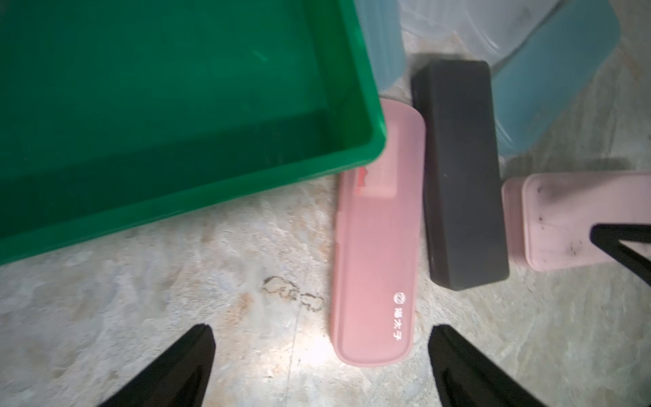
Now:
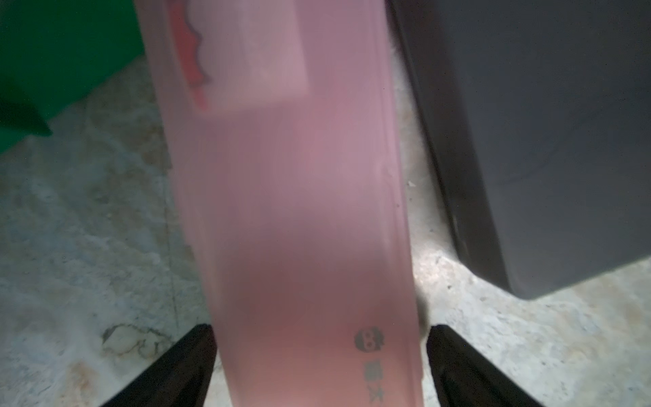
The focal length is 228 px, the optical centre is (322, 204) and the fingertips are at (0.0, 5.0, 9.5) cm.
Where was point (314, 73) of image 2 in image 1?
[397, 191]
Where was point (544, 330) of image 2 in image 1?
[458, 319]
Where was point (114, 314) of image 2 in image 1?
[275, 270]
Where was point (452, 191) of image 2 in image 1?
[433, 246]
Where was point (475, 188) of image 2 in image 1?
[443, 247]
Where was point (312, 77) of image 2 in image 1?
[396, 192]
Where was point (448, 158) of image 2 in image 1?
[433, 233]
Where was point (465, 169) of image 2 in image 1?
[440, 239]
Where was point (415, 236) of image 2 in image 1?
[416, 263]
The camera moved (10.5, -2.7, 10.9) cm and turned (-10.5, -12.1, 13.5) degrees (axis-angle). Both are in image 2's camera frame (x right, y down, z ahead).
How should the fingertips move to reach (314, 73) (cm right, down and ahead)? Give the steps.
Match in image 1: (397, 191)
Lens distortion: small
Corrected for the turn = (397, 191) rotated by (10.5, 12.1, -13.5) degrees = (448, 119)
Parallax in x = 448 − 314 = 134 px
Pixels from centre = 448 − 322 = 126 px
Depth = (focal length × move right − pixels from centre × move ahead) / parallax = (228 × 10.5 − 126 × 10.9) / 134 = (2394 − 1373.4) / 134 = 1020.6 / 134 = 7.6 cm
Right of the camera ≈ -0.2 cm
Down from the camera ≈ -4.1 cm
Offset = (right, down, depth) − fingertips = (-0.2, -4.1, 7.6) − (0.0, 5.0, 9.5) = (-0.2, -9.1, -1.9) cm
If I closed now, would that point be between the fingertips? no
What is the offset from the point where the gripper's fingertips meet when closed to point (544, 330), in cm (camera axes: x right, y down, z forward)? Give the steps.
Match in image 1: (458, 319)
Lens distortion: small, but non-square pixels can throw off triangulation
Depth ≈ 10.6 cm
Right of the camera ≈ 10.4 cm
Down from the camera ≈ 5.5 cm
Offset = (right, down, depth) − fingertips = (10.4, 5.5, 10.6) − (0.0, 5.0, 9.5) = (10.4, 0.5, 1.1) cm
If I closed now, would that point be between the fingertips? no
